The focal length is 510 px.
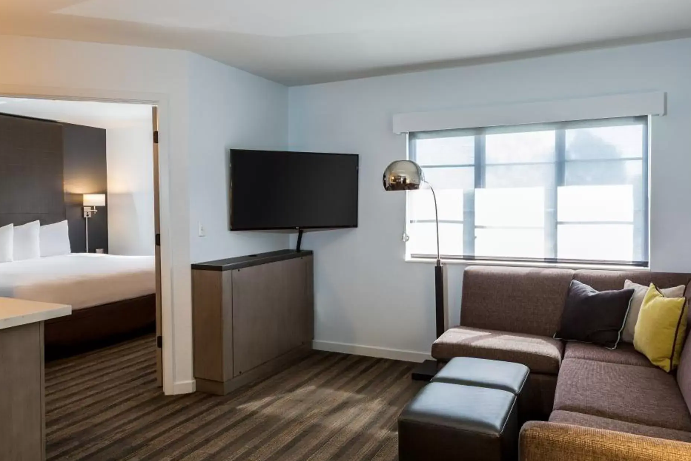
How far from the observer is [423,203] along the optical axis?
4376 mm

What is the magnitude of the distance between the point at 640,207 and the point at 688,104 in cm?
76

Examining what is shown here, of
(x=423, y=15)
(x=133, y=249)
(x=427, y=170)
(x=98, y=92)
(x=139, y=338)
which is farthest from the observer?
(x=133, y=249)

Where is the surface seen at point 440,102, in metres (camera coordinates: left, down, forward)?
(-0.79, -1.06, 4.16)

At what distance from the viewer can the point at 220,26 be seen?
125 inches

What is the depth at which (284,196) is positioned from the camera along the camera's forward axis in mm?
4252

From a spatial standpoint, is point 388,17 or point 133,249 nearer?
point 388,17

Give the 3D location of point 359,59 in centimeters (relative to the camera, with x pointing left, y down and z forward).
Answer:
(-11, -128, 382)

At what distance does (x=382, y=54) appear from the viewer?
146 inches

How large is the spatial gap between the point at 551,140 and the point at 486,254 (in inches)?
40.6

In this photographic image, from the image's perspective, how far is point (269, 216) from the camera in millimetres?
4210

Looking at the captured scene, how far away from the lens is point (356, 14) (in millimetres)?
2927

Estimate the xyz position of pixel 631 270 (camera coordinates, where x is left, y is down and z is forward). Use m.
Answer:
(-2.03, 0.28, 3.49)

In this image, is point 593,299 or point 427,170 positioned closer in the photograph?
point 593,299

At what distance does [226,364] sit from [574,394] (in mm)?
2350

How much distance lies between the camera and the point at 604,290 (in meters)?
3.37

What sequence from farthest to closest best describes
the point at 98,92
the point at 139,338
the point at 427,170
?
the point at 139,338 > the point at 427,170 > the point at 98,92

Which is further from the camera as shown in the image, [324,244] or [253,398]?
[324,244]

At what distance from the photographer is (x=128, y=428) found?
319 cm

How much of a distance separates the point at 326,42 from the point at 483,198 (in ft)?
5.71

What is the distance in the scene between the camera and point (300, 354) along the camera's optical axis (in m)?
4.52

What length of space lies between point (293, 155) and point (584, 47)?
2.36 m

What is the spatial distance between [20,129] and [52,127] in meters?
0.45
